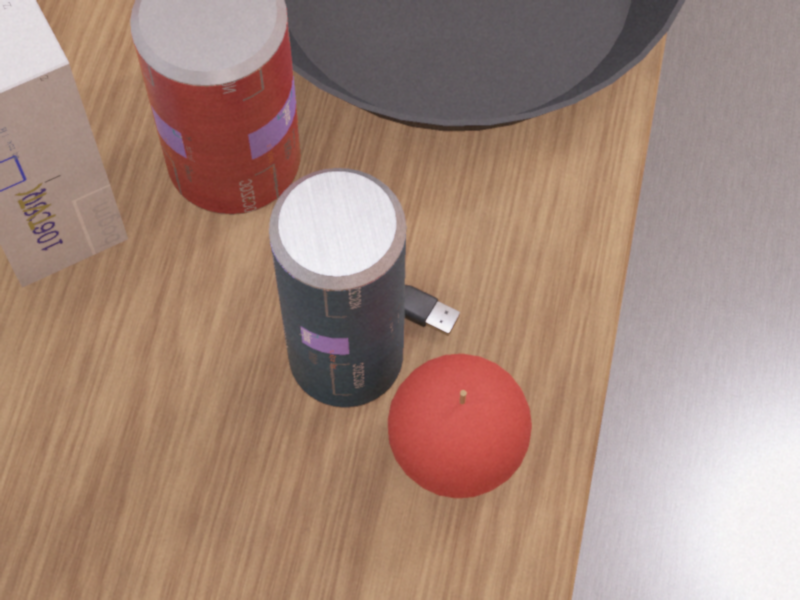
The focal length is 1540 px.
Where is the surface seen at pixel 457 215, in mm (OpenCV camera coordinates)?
(28, -41, 743)

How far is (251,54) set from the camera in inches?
25.06

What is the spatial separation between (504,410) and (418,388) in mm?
37

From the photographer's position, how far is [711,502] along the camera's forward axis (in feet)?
5.418

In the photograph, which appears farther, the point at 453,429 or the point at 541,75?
the point at 541,75

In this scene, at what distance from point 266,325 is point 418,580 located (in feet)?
0.460

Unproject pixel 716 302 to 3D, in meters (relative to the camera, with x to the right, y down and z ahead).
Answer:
(0.361, 0.003, 1.751)

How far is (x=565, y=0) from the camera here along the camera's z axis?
31.18 inches

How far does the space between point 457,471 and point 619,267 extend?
15.0 cm

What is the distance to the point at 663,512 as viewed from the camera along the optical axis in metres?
1.646

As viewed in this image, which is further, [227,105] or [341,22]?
[341,22]

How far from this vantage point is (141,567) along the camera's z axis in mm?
669

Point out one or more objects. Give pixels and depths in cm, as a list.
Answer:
- USB stick (429, 311): 71.2 cm

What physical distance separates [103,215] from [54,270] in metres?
0.042

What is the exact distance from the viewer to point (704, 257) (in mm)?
1775

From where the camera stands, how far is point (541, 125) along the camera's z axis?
76.5cm

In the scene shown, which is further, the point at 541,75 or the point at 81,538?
the point at 541,75

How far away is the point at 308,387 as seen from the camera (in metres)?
0.688
